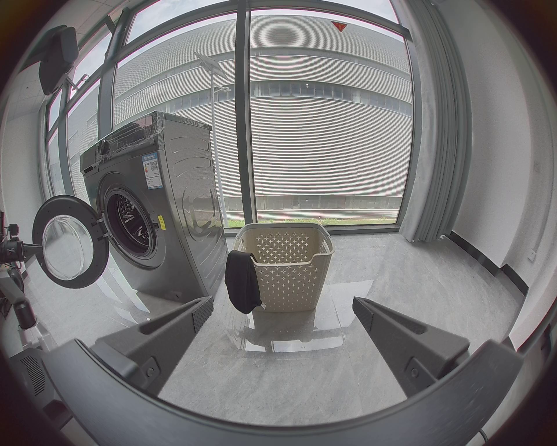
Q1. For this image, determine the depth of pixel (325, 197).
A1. Roughly 1.25m.

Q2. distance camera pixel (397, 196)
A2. Roughly 1.22m.

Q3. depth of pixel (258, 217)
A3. Roughly 1.33m.

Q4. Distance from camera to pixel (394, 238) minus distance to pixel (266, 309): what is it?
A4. Roughly 0.56m.

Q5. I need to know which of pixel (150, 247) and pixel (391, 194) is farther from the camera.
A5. Pixel (391, 194).

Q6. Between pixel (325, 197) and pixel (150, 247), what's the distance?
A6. Roughly 1.23m.

